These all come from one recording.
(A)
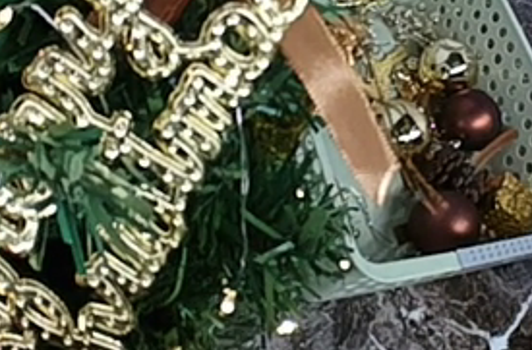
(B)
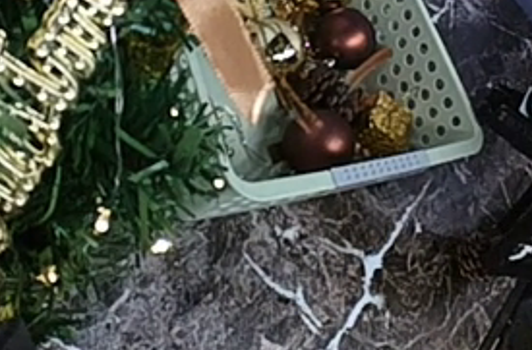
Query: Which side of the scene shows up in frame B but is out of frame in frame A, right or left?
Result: right
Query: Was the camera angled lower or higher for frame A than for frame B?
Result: higher
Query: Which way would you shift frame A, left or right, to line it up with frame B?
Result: left
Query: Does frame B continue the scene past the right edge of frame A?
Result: yes
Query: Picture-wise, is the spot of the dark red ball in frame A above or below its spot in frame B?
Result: below
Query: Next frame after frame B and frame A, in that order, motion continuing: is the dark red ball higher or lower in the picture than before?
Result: lower
